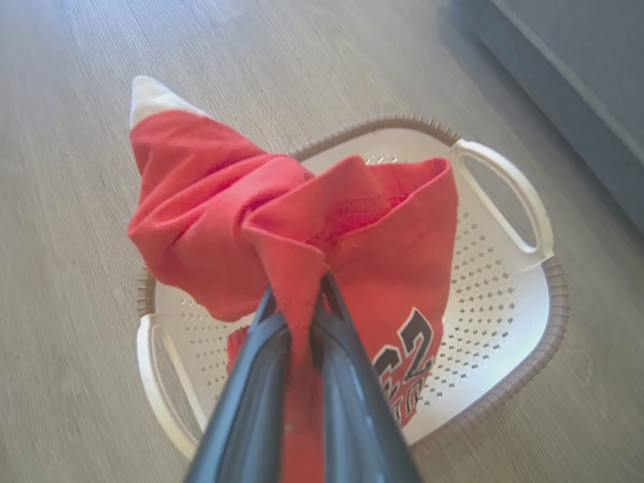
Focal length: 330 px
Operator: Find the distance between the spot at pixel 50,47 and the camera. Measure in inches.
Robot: 22.3 in
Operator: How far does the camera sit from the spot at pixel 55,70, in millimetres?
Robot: 550 mm
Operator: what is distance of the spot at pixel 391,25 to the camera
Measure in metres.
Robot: 0.534 m
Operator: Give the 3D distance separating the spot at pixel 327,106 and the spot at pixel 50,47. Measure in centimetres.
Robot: 53.9 cm
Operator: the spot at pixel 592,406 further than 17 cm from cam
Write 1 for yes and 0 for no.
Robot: 1
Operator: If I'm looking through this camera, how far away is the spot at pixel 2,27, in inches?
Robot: 23.1 in
